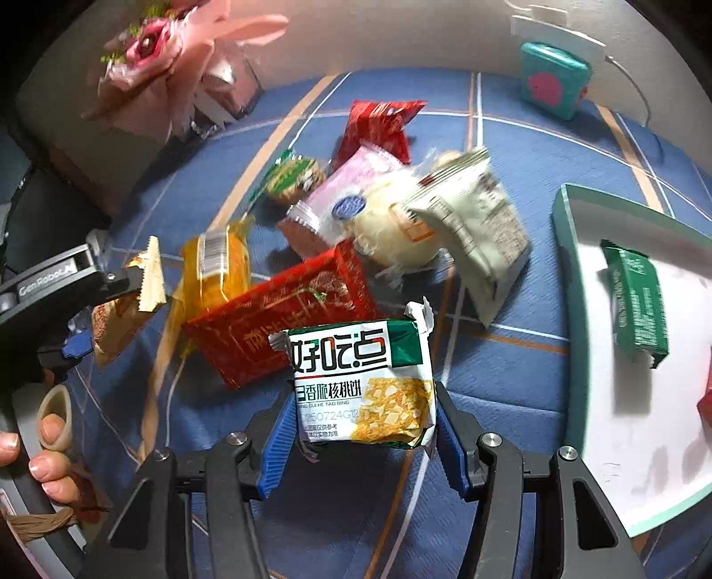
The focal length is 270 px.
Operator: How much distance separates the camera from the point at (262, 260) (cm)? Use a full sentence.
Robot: The photo places the point at (262, 260) at a depth of 20.8 centimeters.
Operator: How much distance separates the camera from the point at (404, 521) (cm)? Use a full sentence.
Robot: The photo places the point at (404, 521) at a depth of 12.3 centimeters.
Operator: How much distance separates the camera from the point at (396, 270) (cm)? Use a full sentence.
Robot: The photo places the point at (396, 270) at a depth of 14.2 centimeters.
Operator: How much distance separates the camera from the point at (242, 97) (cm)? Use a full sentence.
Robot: The photo places the point at (242, 97) at a depth of 32.3 centimeters.
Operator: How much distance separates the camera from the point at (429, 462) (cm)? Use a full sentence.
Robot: The photo places the point at (429, 462) at a depth of 13.3 centimeters.
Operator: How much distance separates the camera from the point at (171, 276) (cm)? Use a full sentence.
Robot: The photo places the point at (171, 276) at a depth of 23.6 centimeters.
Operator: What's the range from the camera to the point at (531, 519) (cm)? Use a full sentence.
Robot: The range from the camera to the point at (531, 519) is 10.3 centimeters.
